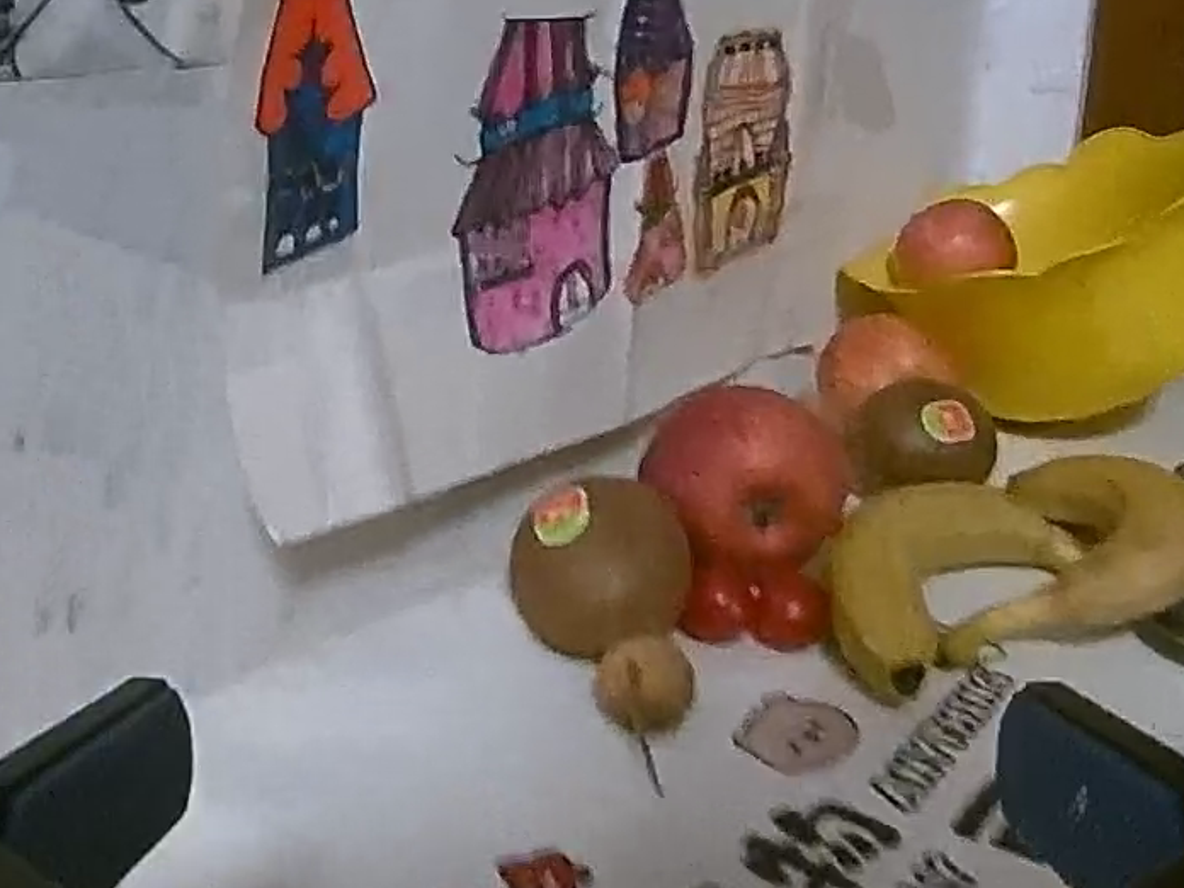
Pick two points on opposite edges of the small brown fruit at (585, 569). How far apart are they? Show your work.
Actual span ≈ 5.8 cm
Edge pixels: (511, 596), (684, 534)
Span in the image = √((684 - 511)² + (596 - 534)²) = 184 px
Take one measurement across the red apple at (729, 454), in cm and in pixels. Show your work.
Actual span ≈ 6.9 cm
Edge pixels: (679, 403), (819, 544)
Span in the image = √((819 - 679)² + (544 - 403)²) = 199 px
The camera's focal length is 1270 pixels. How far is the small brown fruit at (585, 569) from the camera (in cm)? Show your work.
Depth = focal length × actual span / span in the image = 1270 × 5.8 / 184 = 40.0 cm
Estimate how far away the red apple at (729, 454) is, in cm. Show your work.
Depth = focal length × actual span / span in the image = 1270 × 6.9 / 199 = 44.0 cm
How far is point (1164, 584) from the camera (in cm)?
40.8
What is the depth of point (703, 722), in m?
0.36
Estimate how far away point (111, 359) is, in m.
0.31
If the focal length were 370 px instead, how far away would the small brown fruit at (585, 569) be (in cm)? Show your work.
Depth = focal length × actual span / span in the image = 370 × 5.8 / 184 = 11.7 cm
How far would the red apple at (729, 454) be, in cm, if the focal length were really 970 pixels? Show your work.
Depth = focal length × actual span / span in the image = 970 × 6.9 / 199 = 33.6 cm
